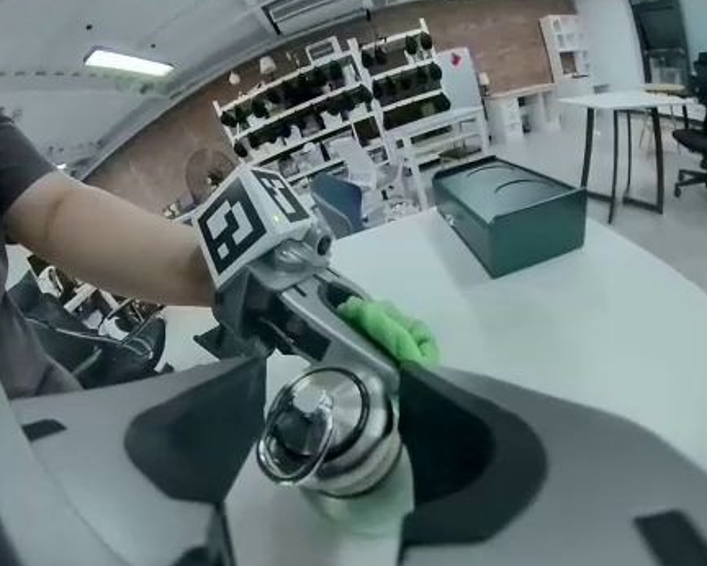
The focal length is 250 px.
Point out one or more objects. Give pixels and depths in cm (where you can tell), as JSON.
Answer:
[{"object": "shiny steel cap", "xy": [311, 424]}, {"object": "drink container", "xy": [352, 476]}, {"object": "cloth", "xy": [388, 329], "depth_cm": 16.5}]

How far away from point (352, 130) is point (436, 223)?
3.039 m

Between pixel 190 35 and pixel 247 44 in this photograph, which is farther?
pixel 247 44

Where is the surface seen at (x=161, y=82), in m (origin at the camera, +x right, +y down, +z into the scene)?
(-2.941, -2.974, 2.354)

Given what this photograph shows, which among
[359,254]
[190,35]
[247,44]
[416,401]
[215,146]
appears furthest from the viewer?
[215,146]

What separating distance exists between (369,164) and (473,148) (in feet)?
3.533

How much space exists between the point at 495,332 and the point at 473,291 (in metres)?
0.066

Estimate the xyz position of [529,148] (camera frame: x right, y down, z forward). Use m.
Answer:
(2.410, -1.702, 2.648)

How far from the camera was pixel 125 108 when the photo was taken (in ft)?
8.091

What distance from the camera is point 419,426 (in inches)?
3.23

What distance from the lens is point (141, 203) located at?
362.5 centimetres

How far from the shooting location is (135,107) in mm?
2585

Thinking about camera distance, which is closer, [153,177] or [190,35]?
[190,35]

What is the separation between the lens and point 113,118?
8.312 feet

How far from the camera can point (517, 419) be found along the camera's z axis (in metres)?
0.063

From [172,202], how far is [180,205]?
0.991 ft

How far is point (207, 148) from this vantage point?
3.253m

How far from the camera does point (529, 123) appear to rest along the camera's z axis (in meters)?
3.104
